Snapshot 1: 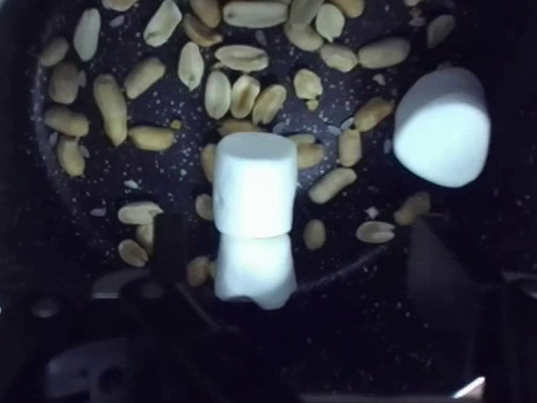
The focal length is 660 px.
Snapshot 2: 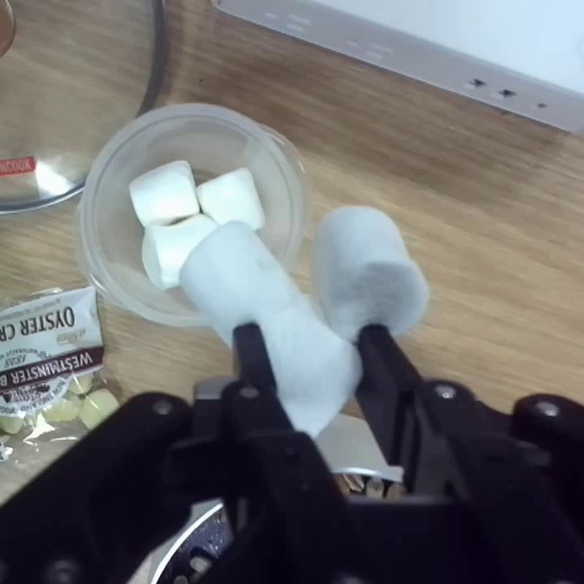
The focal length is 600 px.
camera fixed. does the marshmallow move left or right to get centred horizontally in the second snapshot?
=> Right.
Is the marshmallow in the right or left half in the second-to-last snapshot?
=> Right.
